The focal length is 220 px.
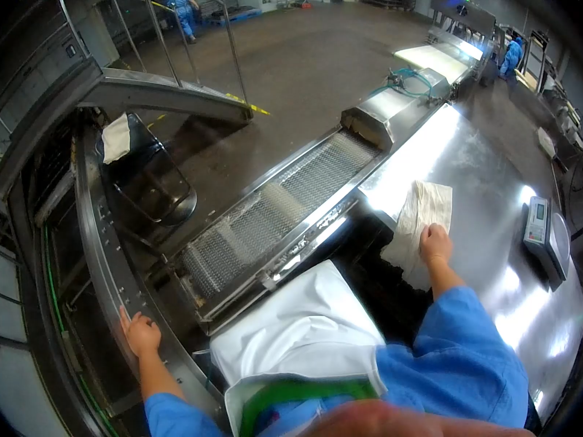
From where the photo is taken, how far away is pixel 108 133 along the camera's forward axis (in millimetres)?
847

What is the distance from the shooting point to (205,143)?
5.621 ft

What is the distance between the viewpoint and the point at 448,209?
52.1cm

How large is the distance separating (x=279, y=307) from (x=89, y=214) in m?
0.739

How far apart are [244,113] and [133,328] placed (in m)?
1.689

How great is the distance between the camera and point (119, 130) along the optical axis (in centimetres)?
88.8

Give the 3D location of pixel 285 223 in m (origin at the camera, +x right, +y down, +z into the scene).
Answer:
(-0.014, 0.013, 0.564)

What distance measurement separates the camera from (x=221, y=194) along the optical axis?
1.482 metres

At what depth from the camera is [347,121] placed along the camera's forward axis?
2.228ft

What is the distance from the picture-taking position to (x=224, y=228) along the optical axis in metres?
0.592

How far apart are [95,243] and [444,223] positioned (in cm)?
104.8

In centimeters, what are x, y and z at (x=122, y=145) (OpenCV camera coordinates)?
(-91.8, -40.2, 91.8)

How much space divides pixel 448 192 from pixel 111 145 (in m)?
1.495

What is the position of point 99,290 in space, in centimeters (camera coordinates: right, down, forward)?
(-54.0, 20.7, 43.3)

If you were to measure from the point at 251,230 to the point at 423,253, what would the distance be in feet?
1.476

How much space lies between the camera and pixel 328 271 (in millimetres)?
669

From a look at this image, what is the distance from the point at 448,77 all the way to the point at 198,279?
4.936 ft

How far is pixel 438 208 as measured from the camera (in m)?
0.524
